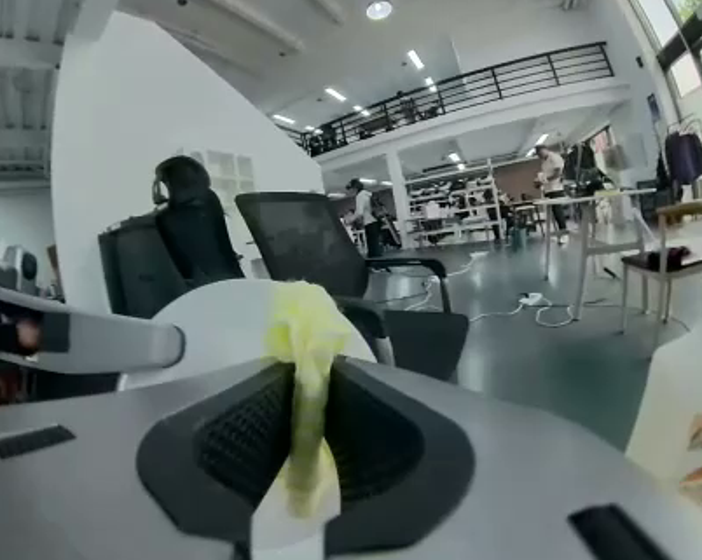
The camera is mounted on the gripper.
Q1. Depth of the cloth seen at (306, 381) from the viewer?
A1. About 97 millimeters.

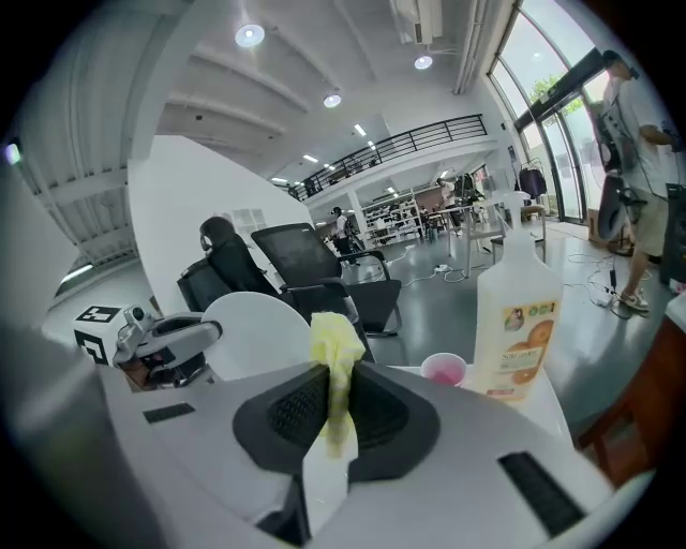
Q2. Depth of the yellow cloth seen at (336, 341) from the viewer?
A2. About 95 millimeters.

